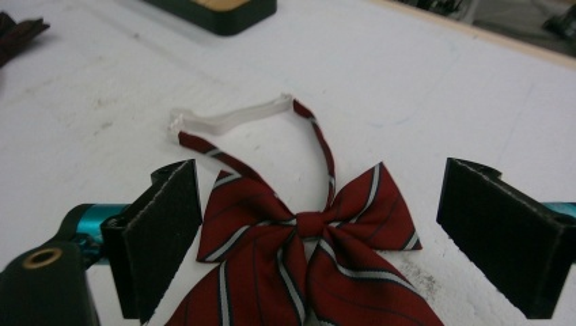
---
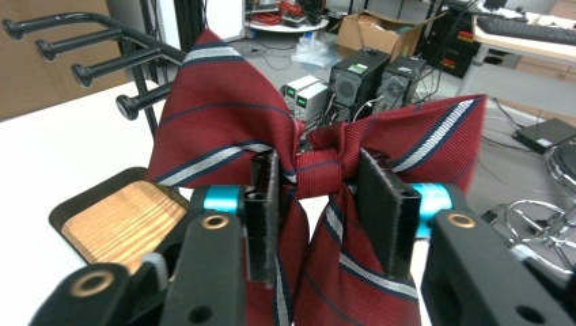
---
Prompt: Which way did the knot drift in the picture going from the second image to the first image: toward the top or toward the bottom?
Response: toward the bottom

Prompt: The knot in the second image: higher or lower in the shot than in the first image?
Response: higher

